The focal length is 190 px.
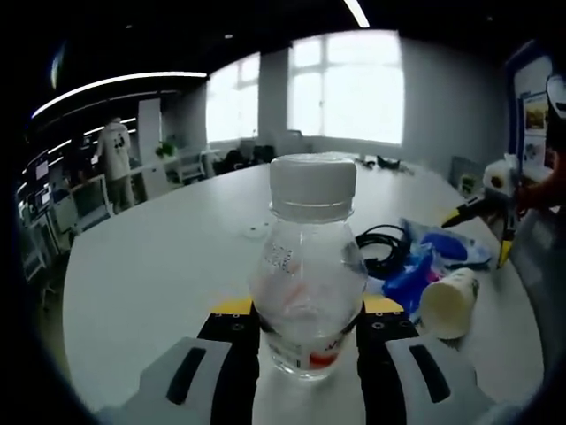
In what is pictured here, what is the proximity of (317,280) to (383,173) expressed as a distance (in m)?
1.042

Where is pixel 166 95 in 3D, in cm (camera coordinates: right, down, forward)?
(-385.2, -350.1, 340.1)

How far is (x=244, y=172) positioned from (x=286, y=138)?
74.9 centimetres

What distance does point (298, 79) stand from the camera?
2279 millimetres

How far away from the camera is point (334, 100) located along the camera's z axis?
7.217 feet

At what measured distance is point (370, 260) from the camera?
0.856 ft

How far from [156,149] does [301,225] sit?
3.702m

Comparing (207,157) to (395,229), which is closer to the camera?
(395,229)

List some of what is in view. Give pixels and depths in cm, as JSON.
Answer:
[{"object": "bottle", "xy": [307, 266], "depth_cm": 6.9}]

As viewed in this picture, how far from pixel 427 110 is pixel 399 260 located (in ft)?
7.830

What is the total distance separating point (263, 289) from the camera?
78mm

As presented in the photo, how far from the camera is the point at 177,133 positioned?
4.130 metres

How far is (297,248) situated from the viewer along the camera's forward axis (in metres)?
0.069

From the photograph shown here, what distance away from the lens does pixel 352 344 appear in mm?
158

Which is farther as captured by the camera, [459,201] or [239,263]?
[459,201]

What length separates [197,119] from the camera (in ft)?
11.630

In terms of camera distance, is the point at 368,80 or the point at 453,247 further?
the point at 368,80

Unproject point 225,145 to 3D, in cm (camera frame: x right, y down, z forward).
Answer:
(-154.5, -145.8, 334.2)
